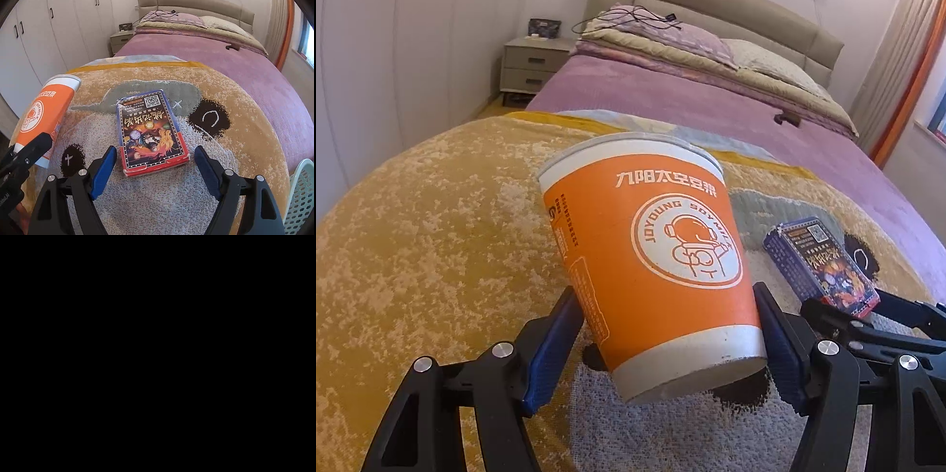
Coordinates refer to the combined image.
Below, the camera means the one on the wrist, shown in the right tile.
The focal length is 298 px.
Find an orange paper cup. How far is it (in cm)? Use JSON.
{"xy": [653, 262], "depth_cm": 8.8}
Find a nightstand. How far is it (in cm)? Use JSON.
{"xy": [532, 64], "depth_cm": 158.2}
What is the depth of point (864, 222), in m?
0.28
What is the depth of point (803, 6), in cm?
171.2
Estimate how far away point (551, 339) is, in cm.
7.9
